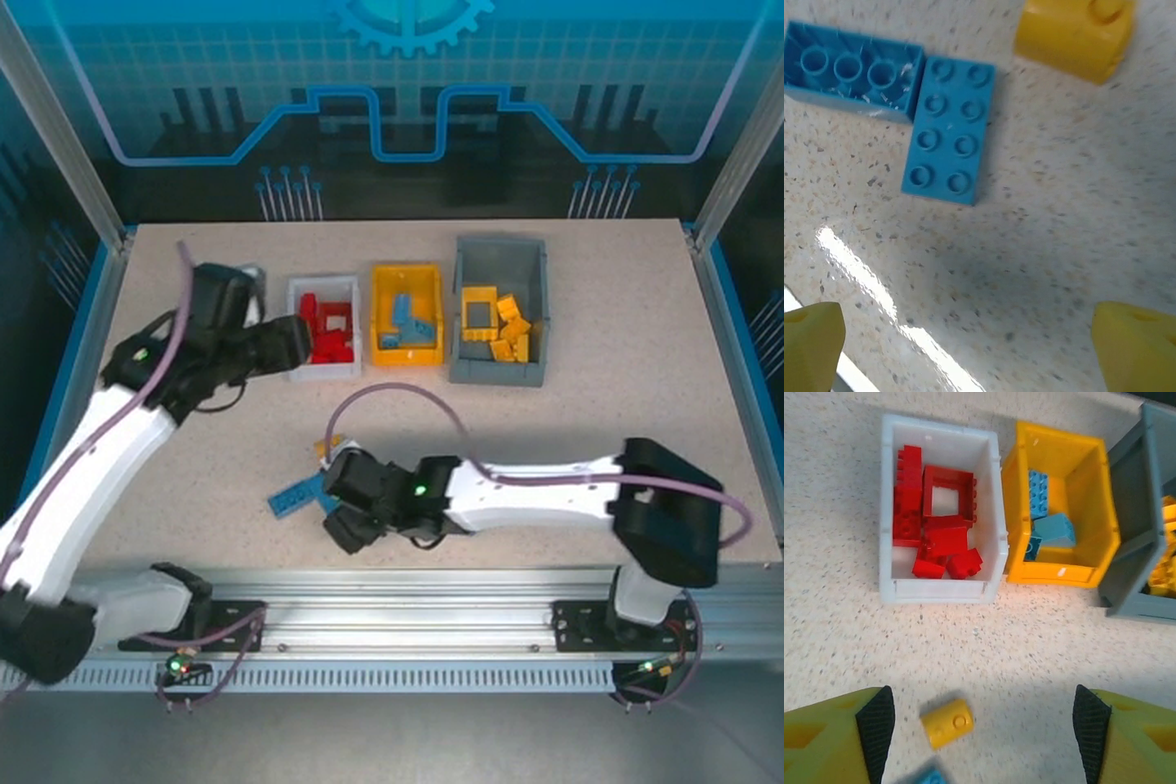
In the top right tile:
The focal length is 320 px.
<question>Measure the gap from the fingertips to the yellow brick at pixel column 1075, row 34.
1: 224mm
2: 413mm
3: 121mm</question>
<answer>3</answer>
